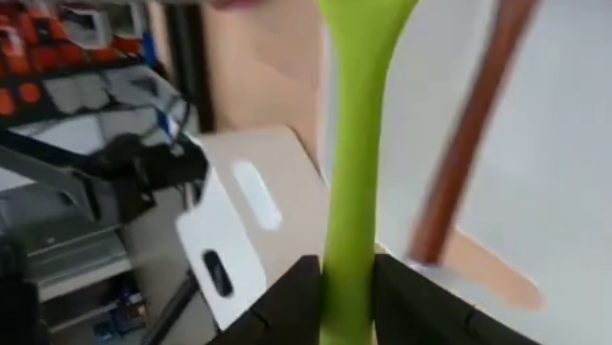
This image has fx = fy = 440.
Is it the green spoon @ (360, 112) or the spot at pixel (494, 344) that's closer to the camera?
spot at pixel (494, 344)
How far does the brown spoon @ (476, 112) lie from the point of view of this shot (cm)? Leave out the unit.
13.9
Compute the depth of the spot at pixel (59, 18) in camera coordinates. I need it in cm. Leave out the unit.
184.6
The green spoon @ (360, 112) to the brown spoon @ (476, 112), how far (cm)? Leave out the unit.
5.7
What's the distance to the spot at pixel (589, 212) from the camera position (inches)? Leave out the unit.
7.4
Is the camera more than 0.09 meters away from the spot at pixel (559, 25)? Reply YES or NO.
YES.
